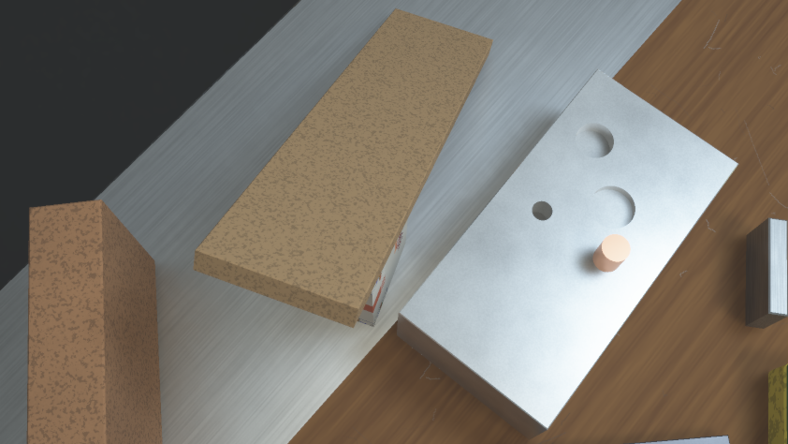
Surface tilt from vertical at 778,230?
90 deg

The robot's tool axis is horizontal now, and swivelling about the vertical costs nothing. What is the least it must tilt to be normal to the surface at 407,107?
55 deg

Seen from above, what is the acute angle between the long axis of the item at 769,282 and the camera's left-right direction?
82 deg

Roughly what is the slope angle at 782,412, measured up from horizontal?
89 deg

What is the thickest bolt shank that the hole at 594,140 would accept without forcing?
0.02 metres

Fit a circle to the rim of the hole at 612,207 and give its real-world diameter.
0.02 metres

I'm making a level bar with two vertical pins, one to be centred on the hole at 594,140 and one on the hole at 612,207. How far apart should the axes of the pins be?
0.04 metres

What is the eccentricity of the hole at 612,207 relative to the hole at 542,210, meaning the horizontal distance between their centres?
0.04 metres

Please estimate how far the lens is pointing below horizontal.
71 deg

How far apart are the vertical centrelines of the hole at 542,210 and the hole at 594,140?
0.05 metres

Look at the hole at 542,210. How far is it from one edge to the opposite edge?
0.01 metres

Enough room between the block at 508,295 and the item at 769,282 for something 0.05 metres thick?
Nope

